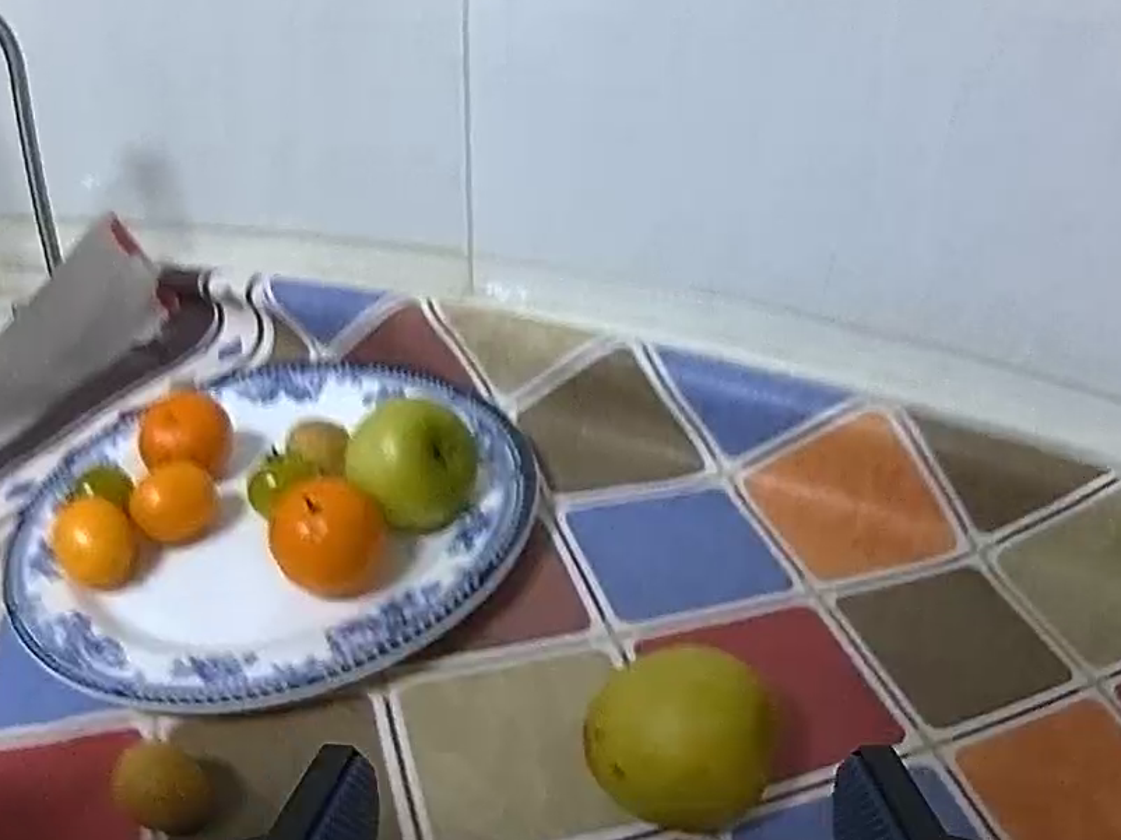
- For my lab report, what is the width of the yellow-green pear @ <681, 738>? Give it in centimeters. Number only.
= 4.9
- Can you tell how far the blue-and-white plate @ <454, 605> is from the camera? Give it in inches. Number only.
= 10.8
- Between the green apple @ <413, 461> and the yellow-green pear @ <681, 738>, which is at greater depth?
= green apple
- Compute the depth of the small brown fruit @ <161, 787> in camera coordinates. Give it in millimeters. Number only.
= 203
